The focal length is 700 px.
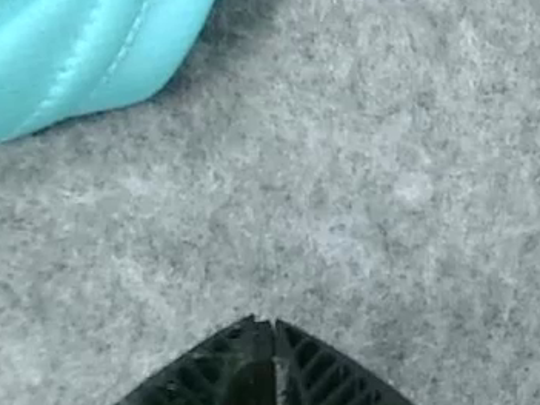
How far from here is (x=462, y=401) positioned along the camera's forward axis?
154mm

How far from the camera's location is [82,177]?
156 mm

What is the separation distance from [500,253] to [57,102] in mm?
101

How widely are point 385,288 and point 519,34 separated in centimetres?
6.7

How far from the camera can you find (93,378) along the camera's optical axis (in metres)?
0.151

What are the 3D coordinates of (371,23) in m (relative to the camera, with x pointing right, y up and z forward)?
(0.023, 0.041, 0.161)

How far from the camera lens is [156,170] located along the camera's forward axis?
0.157m

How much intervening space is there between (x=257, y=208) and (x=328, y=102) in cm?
2.9

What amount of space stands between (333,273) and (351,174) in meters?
0.023

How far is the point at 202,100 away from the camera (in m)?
0.159

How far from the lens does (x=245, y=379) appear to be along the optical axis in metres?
0.120

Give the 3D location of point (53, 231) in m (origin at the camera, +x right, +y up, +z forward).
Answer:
(-0.047, -0.006, 0.154)

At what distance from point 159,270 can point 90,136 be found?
0.107ft

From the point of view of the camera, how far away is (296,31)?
161mm

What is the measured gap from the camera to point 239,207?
0.514 ft

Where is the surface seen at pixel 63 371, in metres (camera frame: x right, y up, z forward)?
(-0.044, -0.036, 0.151)

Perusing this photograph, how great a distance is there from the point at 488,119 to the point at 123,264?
89mm

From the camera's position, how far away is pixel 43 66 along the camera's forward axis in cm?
14.1
